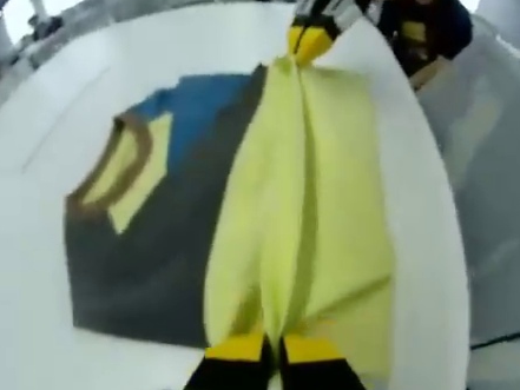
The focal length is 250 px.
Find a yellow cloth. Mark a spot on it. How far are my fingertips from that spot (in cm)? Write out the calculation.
Where the fingertips would meet: pixel (266, 324), depth ≈ 12.4 cm
Yellow cloth: pixel (302, 249), depth ≈ 15.8 cm
Ahead = object depth − fingertip depth = 15.8 − 12.4 = 3.4 cm
Right of the fingertips ≈ 2.2 cm
Down from the fingertips ≈ -3.7 cm
Distance = √(ahead² + right² + down²) = √(3.4² + 2.2² + (-3.7)²) = 5.5 cm
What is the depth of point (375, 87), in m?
0.29
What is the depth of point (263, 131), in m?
0.22
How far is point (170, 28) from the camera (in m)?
0.44
